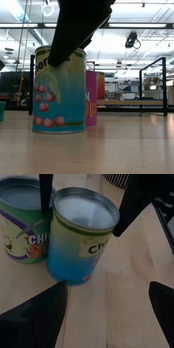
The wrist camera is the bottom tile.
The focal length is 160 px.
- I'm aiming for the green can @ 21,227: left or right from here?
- Compared with the jaws, the green can @ 21,227 is off to the left.
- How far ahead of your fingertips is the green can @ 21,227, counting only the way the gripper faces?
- Depth-wise, along the approach, the green can @ 21,227 lies in front of the fingers by 68 mm.
